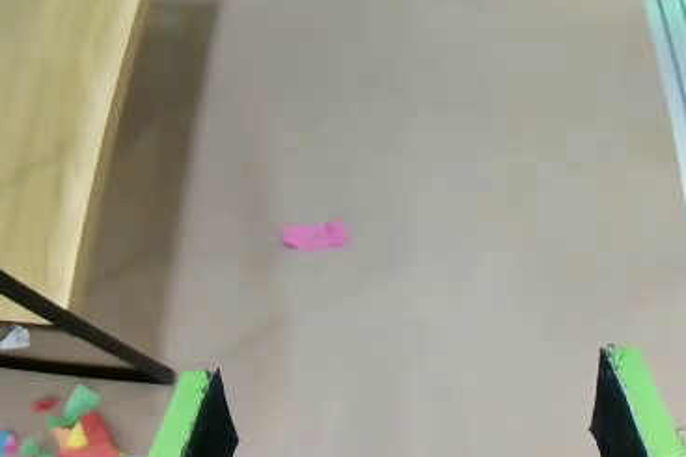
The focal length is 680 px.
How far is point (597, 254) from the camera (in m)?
0.489
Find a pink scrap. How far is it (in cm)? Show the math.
Pixel: (330, 235)
Edge pixels: (282, 239), (347, 233)
Size in pixels = sqrt((347 - 282)^2 + (239 - 233)^2) = 65 px
Physical size: about 5.1 cm
Depth = focal length * physical size / size in pixels = 680 * 5.1 / 65 = 53.4 cm
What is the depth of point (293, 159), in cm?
55.7
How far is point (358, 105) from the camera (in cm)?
57.3
